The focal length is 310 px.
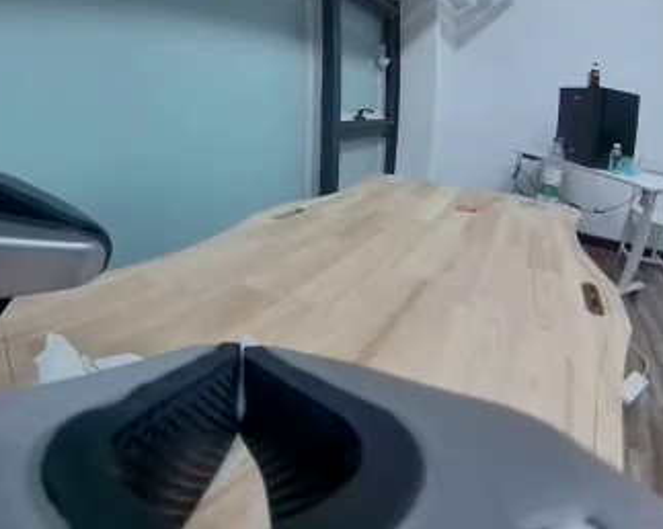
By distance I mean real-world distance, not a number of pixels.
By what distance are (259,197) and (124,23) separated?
0.844m

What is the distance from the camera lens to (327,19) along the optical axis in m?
1.153

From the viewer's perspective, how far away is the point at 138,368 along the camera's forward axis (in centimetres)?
7.8

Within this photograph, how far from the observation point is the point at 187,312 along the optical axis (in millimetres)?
405

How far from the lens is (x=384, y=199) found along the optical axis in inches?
38.30

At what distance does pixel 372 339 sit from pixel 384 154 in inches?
81.47

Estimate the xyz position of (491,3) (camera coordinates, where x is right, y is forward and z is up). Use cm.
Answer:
(156.4, 211.7, 210.0)

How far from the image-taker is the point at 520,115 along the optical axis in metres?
2.495

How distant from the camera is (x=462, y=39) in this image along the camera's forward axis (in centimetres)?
241.8

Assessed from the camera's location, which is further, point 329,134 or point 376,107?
point 376,107

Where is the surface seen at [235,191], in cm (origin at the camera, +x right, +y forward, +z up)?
(-36.3, 113.1, 27.5)

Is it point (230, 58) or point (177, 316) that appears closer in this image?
point (177, 316)

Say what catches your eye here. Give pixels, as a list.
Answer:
- glass wall [107,87]

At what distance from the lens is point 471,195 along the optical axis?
1.073 meters

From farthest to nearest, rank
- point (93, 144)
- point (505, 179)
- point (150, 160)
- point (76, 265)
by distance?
point (505, 179)
point (150, 160)
point (93, 144)
point (76, 265)

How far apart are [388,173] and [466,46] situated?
152.0 cm

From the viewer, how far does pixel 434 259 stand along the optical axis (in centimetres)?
63.1

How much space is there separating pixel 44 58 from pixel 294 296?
791 millimetres
